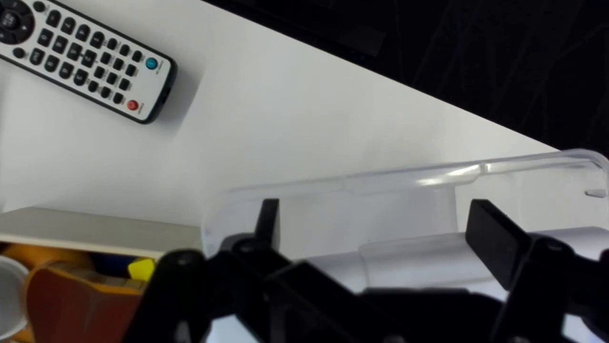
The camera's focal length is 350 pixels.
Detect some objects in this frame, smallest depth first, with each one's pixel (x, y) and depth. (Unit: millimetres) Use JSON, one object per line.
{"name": "white cup", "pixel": [13, 274], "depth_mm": 199}
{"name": "yellow block", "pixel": [142, 269], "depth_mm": 204}
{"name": "white remote control", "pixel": [51, 40], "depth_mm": 228}
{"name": "clear plastic container", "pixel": [567, 188], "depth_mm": 288}

